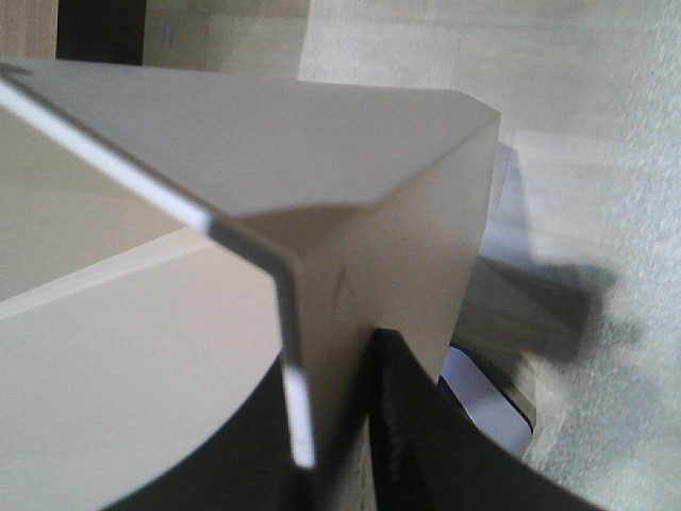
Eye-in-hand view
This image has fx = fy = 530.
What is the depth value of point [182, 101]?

15.3 centimetres

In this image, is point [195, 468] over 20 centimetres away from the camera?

no

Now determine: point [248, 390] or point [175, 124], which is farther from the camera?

point [248, 390]

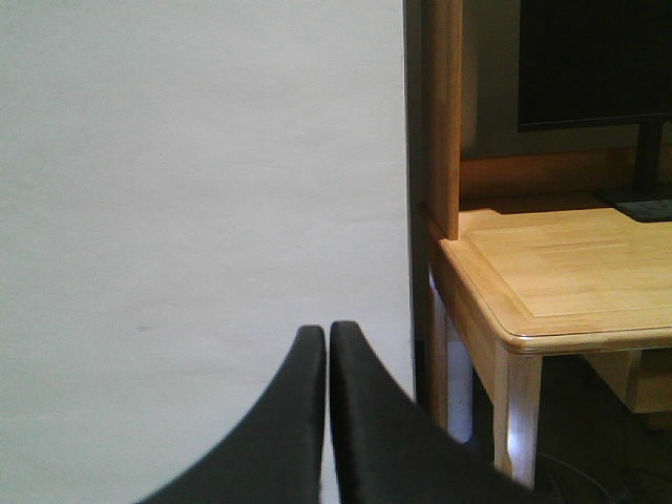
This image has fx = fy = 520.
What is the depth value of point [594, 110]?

85.3 centimetres

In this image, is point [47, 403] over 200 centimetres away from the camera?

no

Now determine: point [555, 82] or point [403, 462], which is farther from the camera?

point [555, 82]

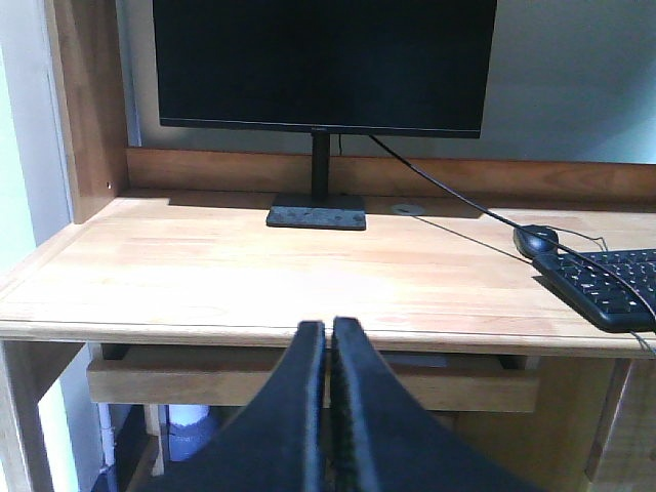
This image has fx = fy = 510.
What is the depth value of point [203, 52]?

81.4 centimetres

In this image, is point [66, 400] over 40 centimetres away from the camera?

yes

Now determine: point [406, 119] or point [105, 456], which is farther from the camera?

point [105, 456]

